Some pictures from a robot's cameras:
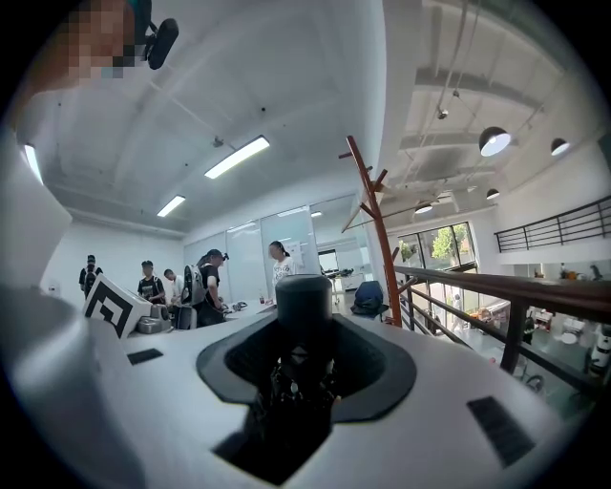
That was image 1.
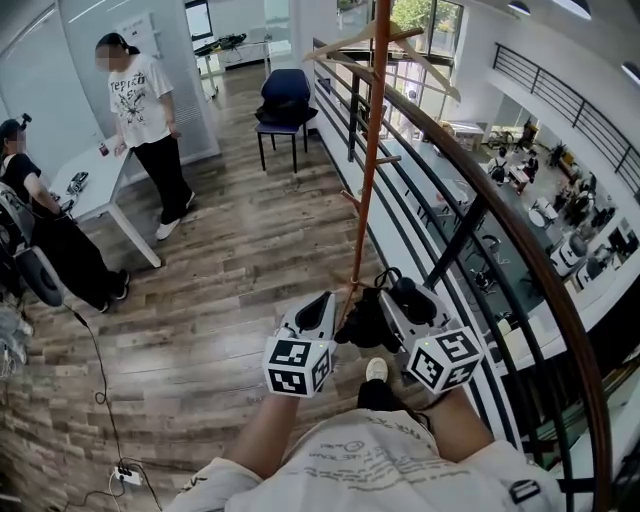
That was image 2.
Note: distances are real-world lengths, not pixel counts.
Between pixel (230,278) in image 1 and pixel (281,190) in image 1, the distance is 2.3 m.
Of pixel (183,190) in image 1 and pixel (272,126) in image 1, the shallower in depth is pixel (272,126) in image 1.
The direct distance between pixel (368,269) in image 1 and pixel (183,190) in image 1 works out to 4.8 m.
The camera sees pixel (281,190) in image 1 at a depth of 2.9 m.
